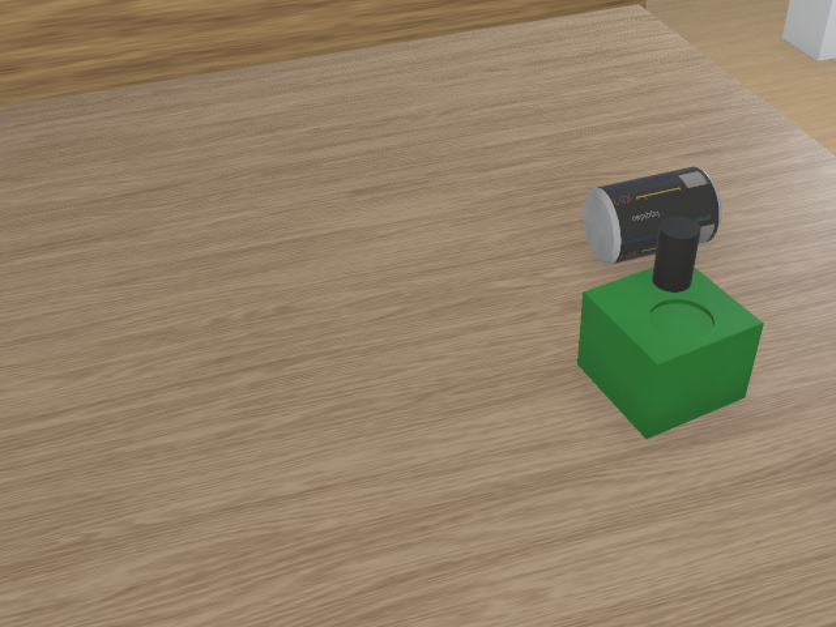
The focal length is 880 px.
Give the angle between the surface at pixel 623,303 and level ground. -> ~0°
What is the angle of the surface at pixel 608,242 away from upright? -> ~0°
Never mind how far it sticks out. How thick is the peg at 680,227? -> ~1.2 inches
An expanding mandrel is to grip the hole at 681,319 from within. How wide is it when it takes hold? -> ~1.9 inches
